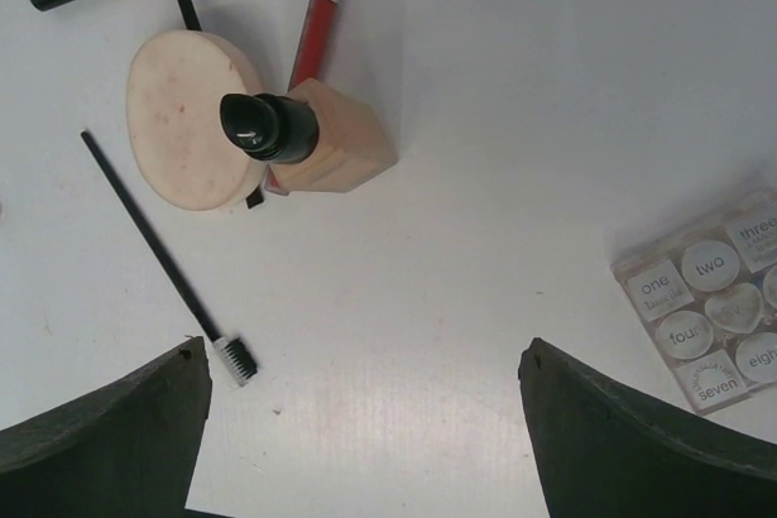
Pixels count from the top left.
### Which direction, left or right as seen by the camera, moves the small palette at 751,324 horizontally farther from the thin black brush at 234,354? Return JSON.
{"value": "right"}

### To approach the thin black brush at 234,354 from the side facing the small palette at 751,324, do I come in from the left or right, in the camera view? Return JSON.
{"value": "right"}

